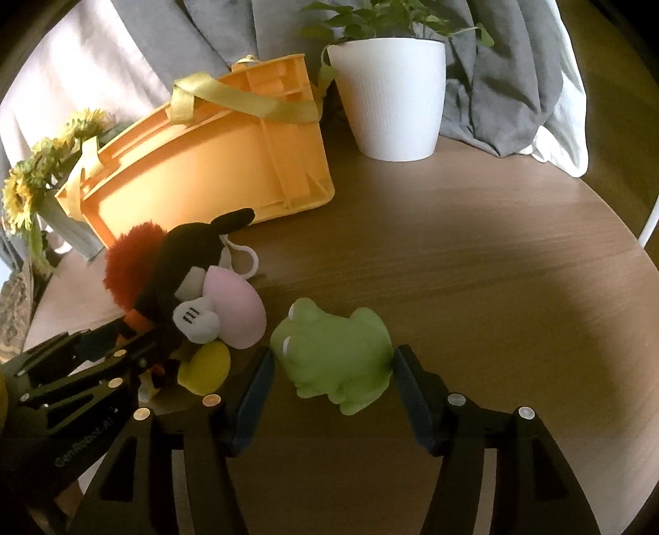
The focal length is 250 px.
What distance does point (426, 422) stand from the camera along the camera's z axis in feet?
0.227

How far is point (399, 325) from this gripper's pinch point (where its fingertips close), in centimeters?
4.2

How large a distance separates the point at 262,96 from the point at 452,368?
0.200m

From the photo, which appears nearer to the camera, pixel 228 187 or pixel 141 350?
pixel 141 350

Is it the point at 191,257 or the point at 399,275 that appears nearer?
the point at 191,257

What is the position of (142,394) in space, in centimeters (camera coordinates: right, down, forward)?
(-12.7, 7.4, 12.0)

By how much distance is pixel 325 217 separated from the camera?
0.724 feet

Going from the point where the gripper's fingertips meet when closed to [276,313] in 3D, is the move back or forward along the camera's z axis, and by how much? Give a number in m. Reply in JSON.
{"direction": "forward", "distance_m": 0.034}

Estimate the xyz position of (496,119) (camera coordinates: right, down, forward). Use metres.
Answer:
(0.224, -0.224, 0.241)

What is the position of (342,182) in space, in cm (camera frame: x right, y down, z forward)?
(0.9, -10.8, 25.7)

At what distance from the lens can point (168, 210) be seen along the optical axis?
19.6 cm

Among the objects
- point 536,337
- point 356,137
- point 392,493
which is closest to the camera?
point 392,493

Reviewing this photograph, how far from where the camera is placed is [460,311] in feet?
0.463

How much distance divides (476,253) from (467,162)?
0.546ft

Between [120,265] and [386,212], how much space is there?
22.2cm

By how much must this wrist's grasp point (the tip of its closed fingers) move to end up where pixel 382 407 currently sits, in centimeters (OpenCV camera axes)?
(2.3, 2.6, -1.4)

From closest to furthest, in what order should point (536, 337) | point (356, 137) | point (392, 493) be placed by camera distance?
1. point (392, 493)
2. point (536, 337)
3. point (356, 137)

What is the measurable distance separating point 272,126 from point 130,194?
0.149m

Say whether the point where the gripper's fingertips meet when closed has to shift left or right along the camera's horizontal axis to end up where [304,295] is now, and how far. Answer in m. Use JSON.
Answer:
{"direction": "left", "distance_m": 0.021}

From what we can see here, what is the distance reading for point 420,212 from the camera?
0.205 meters

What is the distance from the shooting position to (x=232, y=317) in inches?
5.19

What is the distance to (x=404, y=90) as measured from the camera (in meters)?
0.195

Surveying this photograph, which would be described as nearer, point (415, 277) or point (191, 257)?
point (191, 257)

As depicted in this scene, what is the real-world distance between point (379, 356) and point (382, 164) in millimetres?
243

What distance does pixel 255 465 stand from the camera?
0.103m

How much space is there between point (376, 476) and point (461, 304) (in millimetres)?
111

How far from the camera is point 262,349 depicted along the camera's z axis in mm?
107
